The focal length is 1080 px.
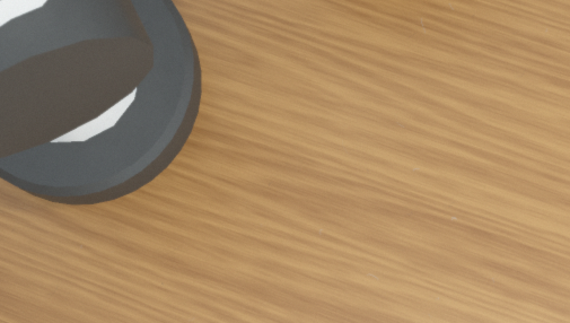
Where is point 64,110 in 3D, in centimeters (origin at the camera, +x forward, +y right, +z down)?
(41.7, -8.5, -2.0)

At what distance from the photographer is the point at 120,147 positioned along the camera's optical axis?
0.512 metres

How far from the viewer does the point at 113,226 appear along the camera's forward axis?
1.775ft

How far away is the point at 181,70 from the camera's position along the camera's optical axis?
0.517 m

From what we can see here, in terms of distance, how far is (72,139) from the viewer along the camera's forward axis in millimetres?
510

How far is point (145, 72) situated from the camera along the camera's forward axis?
42.1 cm

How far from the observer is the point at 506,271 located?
524 millimetres

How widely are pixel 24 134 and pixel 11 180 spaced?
101 millimetres

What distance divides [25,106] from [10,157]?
128 mm

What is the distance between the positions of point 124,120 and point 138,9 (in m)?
0.056

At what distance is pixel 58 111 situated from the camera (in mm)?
414

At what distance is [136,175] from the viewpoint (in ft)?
1.691

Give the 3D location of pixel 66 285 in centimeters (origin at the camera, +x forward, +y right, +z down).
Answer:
(53.7, -10.9, 6.2)

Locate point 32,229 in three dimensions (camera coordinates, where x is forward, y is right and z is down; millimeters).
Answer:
(544, -128, 35)

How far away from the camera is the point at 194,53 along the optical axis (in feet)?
1.745
